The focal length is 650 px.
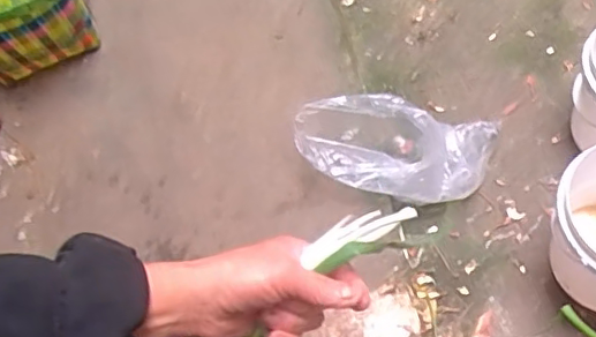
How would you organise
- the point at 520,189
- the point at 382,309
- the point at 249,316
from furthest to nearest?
the point at 520,189
the point at 382,309
the point at 249,316

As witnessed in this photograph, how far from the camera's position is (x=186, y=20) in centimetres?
118.5

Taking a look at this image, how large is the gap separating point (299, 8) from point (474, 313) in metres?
0.616

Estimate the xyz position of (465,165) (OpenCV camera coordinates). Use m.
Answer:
(0.258, -0.004, 0.982)

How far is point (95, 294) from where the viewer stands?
42.7 cm

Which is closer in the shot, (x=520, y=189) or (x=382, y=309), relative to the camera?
(x=382, y=309)

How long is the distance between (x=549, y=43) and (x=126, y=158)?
776mm

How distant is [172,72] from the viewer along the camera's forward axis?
1.170 meters

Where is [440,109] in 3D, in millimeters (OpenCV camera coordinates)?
(250, -104, 1118)

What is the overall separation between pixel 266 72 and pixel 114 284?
761 mm

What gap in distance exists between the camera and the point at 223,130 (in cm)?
109.7

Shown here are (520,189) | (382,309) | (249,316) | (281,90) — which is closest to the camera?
(249,316)

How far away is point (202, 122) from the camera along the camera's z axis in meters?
1.089

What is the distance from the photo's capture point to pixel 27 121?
1.190m

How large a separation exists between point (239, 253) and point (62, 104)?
0.834 meters

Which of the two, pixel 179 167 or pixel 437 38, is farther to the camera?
pixel 437 38

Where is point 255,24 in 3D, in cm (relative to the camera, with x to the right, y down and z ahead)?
(-7.4, -25.9, 119.3)

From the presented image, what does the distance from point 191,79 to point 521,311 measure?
26.29 inches

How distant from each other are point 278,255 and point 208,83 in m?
0.733

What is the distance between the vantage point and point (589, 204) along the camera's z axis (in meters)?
0.951

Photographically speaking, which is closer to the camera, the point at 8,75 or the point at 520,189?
the point at 520,189

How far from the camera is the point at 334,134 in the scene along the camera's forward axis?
1.015 m

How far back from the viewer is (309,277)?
46.3cm
